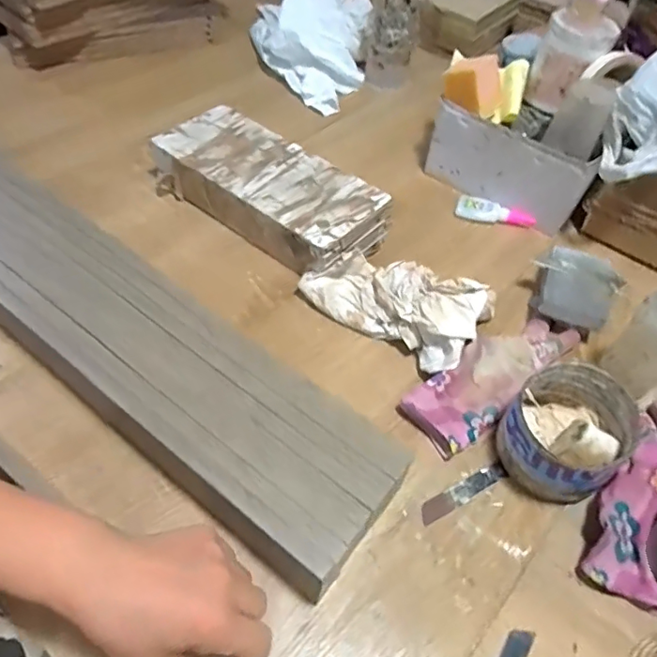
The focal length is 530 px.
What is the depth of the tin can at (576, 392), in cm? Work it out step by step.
Edge pixels: (613, 379), (517, 486)
Physical size ≈ 12.9 cm
Apparent size = sqrt((613 - 517)^2 + (486 - 379)^2) = 144 px
Depth = focal length * physical size / apparent size = 530 * 12.9 / 144 = 47.5 cm
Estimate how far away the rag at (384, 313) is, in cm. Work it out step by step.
Edge pixels: (304, 274), (458, 363)
Physical size ≈ 19.6 cm
Apparent size = sqrt((458 - 304)^2 + (363 - 274)^2) = 178 px
Depth = focal length * physical size / apparent size = 530 * 19.6 / 178 = 58.4 cm
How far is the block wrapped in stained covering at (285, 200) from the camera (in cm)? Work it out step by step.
Edge pixels: (157, 134), (373, 251)
Physical size ≈ 31.6 cm
Apparent size = sqrt((373 - 157)^2 + (251 - 134)^2) = 246 px
Depth = focal length * physical size / apparent size = 530 * 31.6 / 246 = 68.1 cm
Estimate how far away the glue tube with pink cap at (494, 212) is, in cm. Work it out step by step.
Edge pixels: (455, 205), (535, 221)
Physical size ≈ 11.0 cm
Apparent size = sqrt((535 - 455)^2 + (221 - 205)^2) = 82 px
Depth = focal length * physical size / apparent size = 530 * 11.0 / 82 = 71.1 cm
